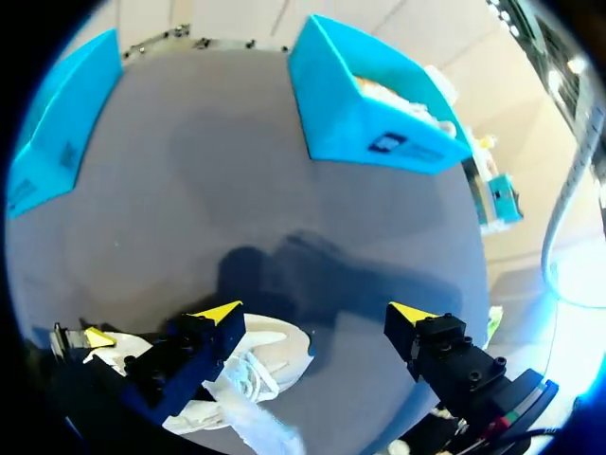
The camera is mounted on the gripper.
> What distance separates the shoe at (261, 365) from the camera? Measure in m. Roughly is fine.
0.15 m.
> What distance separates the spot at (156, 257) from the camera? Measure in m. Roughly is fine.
0.18 m.
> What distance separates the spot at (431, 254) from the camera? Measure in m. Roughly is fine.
0.38 m.
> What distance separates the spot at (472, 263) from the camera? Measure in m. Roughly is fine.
0.49 m.
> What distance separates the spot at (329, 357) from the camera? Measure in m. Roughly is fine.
0.24 m.
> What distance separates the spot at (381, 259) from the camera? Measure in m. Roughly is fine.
0.31 m.
